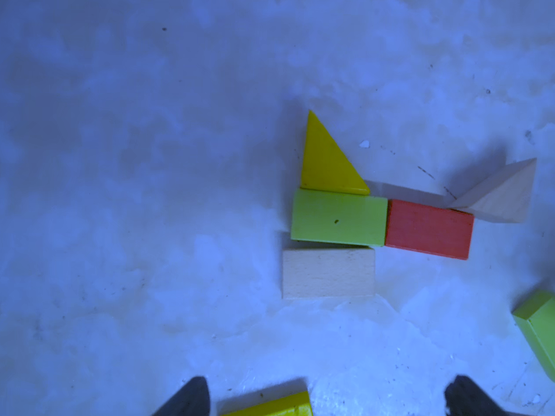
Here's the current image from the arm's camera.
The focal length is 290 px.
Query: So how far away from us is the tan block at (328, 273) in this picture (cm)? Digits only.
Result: 18.0
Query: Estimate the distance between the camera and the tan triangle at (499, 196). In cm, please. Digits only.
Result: 16.4
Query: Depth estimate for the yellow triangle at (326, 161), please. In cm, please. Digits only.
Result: 16.9
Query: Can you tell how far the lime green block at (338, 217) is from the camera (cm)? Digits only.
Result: 18.1
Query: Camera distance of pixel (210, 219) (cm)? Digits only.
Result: 19.8
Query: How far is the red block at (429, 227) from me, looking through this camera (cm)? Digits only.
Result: 17.9
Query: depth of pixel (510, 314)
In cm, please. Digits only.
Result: 18.9
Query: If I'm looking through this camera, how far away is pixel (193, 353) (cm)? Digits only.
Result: 19.5
